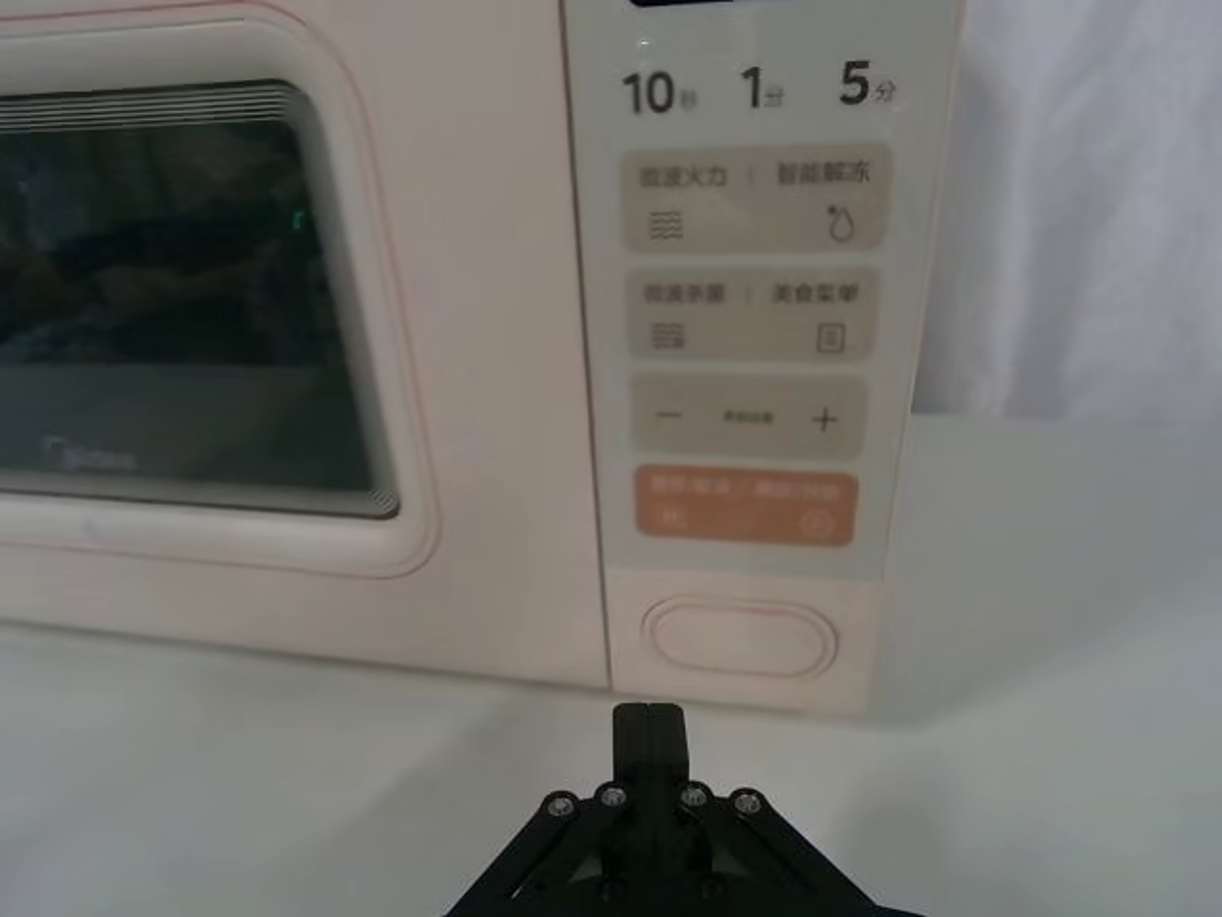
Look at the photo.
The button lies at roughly 22.3 cm from the camera.
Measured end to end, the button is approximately 5.7 cm.
